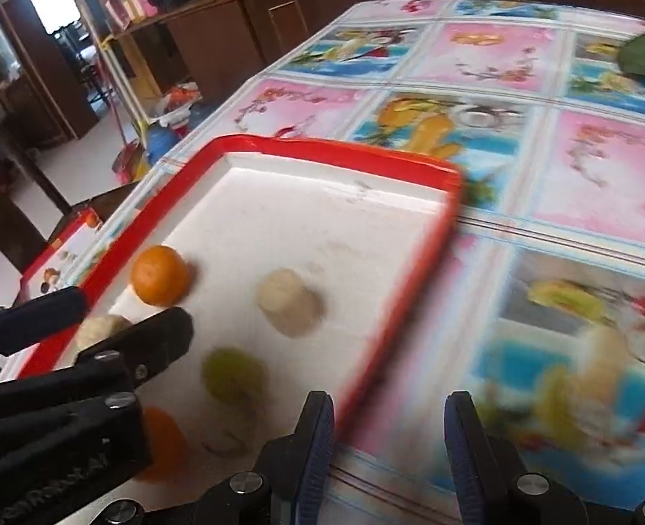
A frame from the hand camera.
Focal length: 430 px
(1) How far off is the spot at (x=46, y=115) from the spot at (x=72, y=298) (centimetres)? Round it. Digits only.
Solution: 393
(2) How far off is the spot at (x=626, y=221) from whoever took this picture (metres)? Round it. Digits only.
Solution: 0.19
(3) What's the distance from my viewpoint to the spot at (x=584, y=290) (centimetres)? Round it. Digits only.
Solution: 17
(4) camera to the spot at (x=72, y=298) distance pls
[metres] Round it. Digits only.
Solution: 0.16
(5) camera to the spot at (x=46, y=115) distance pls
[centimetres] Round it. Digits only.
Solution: 301
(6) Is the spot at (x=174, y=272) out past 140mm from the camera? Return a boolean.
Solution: true
